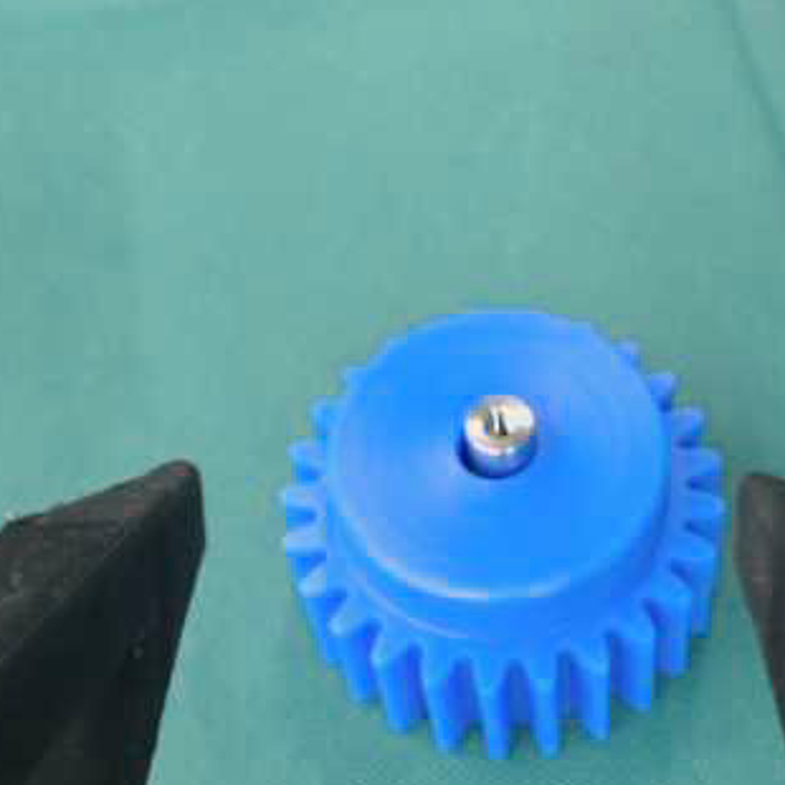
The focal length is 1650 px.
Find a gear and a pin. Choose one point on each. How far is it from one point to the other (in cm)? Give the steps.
Gear: at (502, 525), depth: about 27.3 cm
Pin: at (495, 434), depth: about 27.7 cm
Offset across the image: about 1.5 cm
Depth offset = 27.7 - 27.3 = 0.4 cm
Total distance = sqrt(offset across the image^2 + depth offset^2) = sqrt(1.5^2 + 0.4^2) = 1.6 cm
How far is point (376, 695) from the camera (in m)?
0.302
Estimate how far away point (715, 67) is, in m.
0.384
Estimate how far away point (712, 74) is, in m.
0.383
